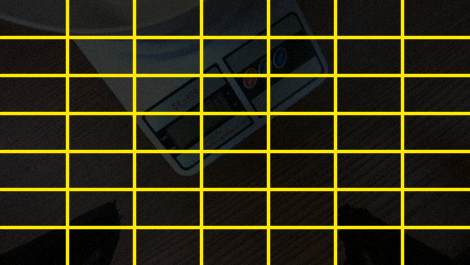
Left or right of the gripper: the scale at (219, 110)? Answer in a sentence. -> I'm going with left.
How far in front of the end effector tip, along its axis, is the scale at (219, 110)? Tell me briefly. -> Approximately 10.3 cm.
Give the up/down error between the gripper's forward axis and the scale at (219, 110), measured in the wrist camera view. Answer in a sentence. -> That's 0.6 cm up, gripper frame.
